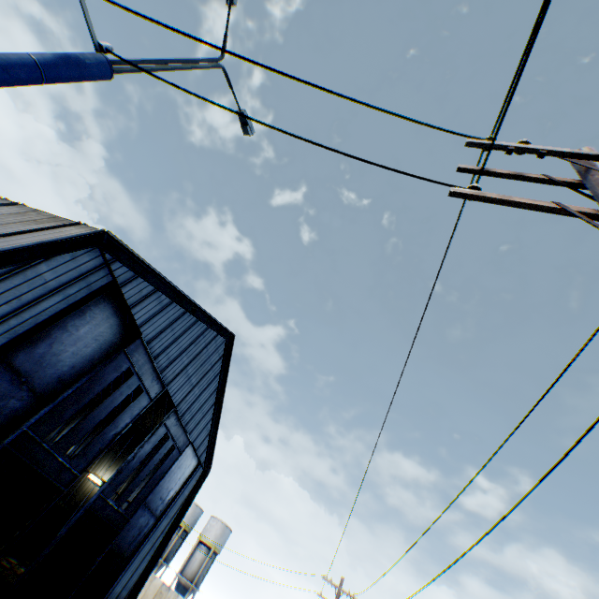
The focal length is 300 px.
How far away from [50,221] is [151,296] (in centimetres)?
502

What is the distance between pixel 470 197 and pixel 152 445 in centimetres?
2150

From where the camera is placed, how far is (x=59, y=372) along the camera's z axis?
1266 centimetres

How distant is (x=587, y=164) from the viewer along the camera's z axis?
9.62 feet

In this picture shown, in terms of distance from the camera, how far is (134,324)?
14.8 metres

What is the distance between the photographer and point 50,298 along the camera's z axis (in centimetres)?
1103

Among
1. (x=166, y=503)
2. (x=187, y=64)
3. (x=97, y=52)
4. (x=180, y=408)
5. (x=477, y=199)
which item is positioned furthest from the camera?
(x=166, y=503)

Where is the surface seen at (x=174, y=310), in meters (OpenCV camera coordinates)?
(-7.11, 0.61, 17.05)

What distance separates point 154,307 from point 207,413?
38.8 feet

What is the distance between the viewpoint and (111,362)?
14.1 meters

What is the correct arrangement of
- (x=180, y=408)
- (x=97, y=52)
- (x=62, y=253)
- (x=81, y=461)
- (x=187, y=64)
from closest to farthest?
(x=97, y=52) < (x=187, y=64) < (x=62, y=253) < (x=81, y=461) < (x=180, y=408)

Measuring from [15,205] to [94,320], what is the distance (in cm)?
636

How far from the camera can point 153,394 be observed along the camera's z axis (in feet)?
56.7

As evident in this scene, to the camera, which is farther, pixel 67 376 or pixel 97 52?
pixel 67 376

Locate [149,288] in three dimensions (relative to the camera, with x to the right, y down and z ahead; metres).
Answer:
(-7.52, -0.54, 14.99)

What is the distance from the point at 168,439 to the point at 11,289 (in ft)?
45.7

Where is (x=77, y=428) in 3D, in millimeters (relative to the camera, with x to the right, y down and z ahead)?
(-10008, 5794, 13484)

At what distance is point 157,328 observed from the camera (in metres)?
16.3

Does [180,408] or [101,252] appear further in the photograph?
[180,408]

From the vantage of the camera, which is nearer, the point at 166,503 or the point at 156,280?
the point at 156,280

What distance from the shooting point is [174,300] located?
1666 centimetres

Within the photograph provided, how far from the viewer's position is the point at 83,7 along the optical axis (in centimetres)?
284

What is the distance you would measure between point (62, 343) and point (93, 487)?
21.9m
